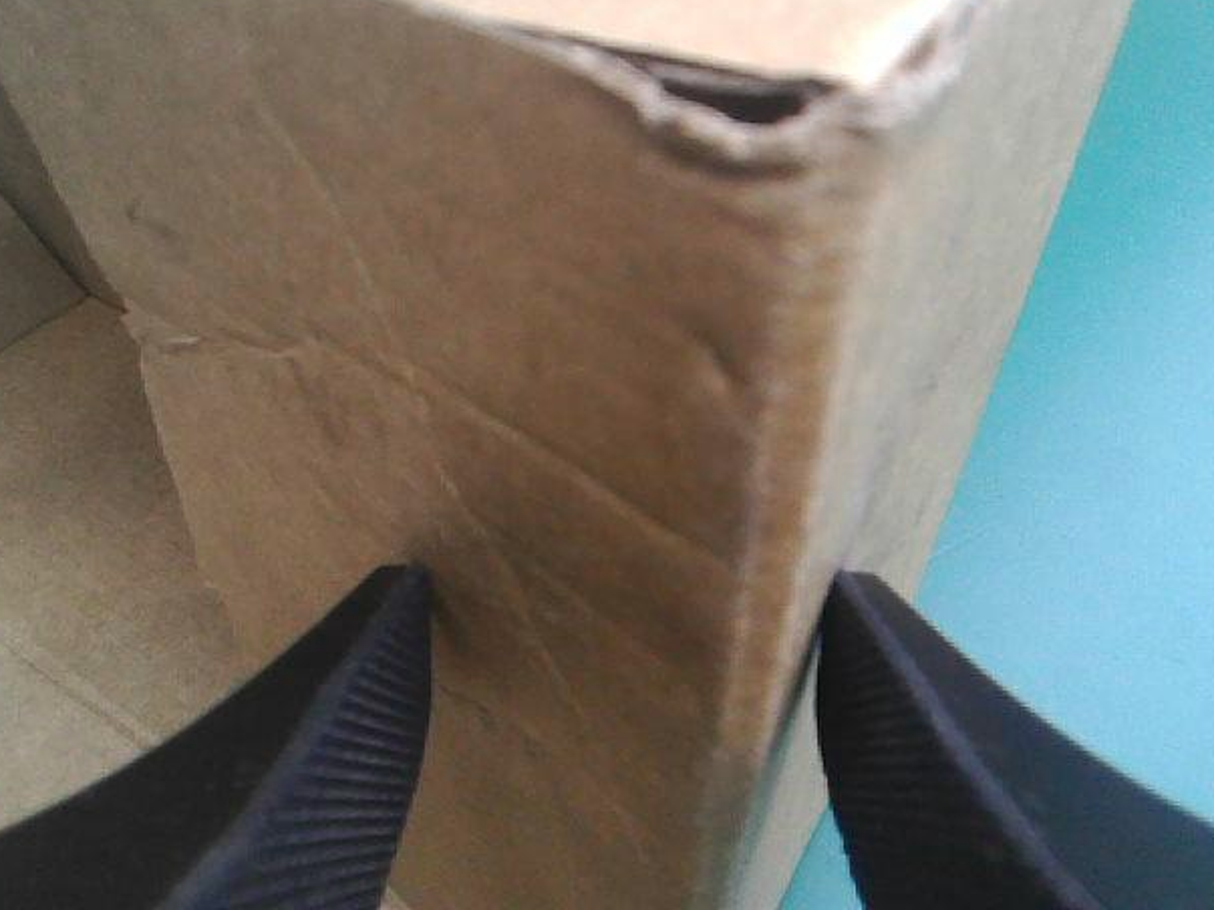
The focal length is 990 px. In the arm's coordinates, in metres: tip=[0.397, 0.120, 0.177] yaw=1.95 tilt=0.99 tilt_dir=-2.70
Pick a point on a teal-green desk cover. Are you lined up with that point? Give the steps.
Teal-green desk cover: pixel (1092, 576)
Where the gripper would land if lowered vertically: (625, 641)
Offset right in the image ≈ 0.103 m
Offset up in the image ≈ 0.056 m
Image right, in the arm's axes = (cos(yaw), sin(yaw)) = (cos(1.95), sin(1.95)) = (-0.370, 0.929)
Image up, in the arm's axes = (-sin(yaw), cos(yaw)) = (-0.929, -0.370)
Move = offset right × image right + offset up × image up = 0.103 × (-0.370, 0.929) + 0.056 × (-0.929, -0.370) = (-0.090, 0.075) m
Goal = tip + move = (0.397, 0.120) + (-0.090, 0.075) = (0.307, 0.195) m
Distance to move = √((-0.090)² + 0.075²) = 0.117 m
Lined up (within 0.02 m)? 0.117 ≥ 0.02, so no
